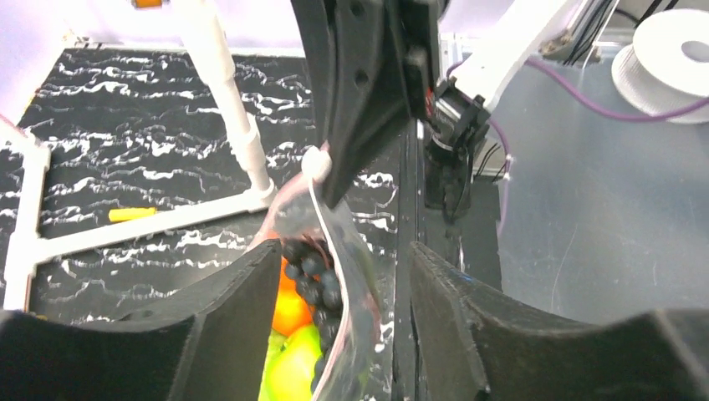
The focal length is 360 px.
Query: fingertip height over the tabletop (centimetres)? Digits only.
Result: 36.7
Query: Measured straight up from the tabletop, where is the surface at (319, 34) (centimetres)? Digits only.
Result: 38.6
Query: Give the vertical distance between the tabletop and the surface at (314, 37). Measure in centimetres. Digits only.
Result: 38.3
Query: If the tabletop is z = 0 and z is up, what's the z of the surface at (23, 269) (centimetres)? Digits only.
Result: 2.4
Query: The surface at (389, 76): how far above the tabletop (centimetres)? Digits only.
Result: 36.3
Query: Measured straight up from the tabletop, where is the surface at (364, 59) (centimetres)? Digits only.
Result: 38.3
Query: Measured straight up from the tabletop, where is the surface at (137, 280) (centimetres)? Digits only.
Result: 0.0
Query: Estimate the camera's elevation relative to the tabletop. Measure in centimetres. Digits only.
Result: 50.9
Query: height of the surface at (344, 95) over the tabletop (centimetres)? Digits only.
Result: 36.4
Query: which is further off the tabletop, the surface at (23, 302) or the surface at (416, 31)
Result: surface at (416, 31)
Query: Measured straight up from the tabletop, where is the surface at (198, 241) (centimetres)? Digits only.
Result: 0.0
